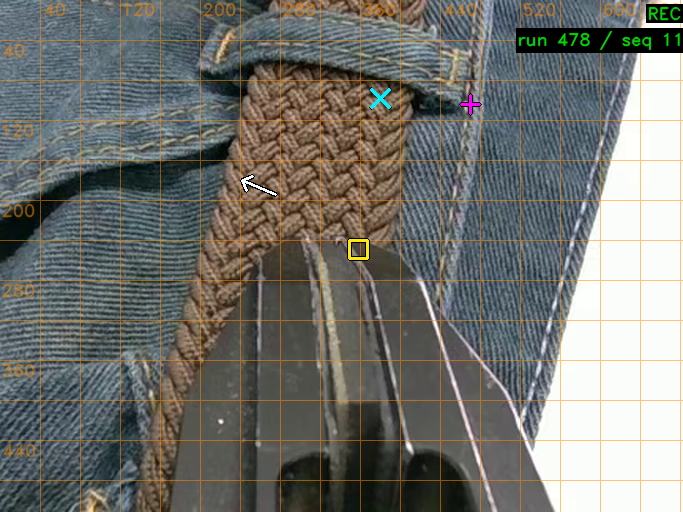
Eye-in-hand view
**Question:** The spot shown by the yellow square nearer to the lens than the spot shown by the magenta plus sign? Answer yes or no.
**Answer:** yes

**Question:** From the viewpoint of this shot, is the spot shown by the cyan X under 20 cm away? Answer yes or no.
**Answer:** yes

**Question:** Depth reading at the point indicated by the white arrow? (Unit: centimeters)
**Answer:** Looks like 10.0 cm.

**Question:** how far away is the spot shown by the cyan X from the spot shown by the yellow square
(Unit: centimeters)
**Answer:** My estimate is 3.6 cm.

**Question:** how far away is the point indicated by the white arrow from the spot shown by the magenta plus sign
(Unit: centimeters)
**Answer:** That's roughly 4.5 cm.

